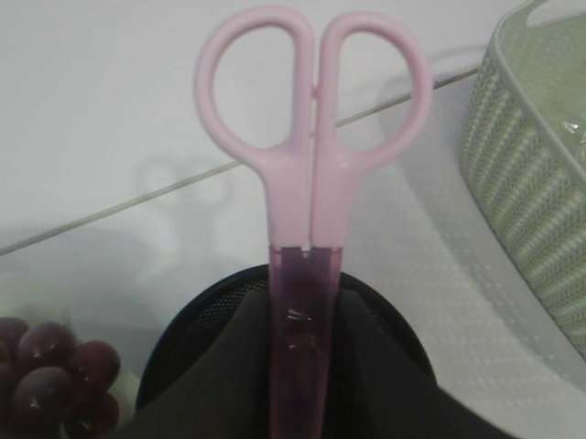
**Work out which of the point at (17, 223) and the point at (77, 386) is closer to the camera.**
point at (77, 386)

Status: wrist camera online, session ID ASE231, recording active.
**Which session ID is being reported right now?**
The session ID is ASE231.

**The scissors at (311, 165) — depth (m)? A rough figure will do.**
0.10

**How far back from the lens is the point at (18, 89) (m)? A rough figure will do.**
0.31

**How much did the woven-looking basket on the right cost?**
I can't tell its price from the photo.

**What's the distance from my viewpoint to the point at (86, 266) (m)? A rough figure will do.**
0.25

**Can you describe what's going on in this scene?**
A pair of pink-handled scissors is upright in the middle, in front of a round black object on a pale surface. Dark grapes sit at the lower left, and part of a light green textured basket shows on the right. Blurry dark shapes, probably the gripper's, reach in from the bottom edge.

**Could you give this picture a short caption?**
Pink scissors above a dark round object

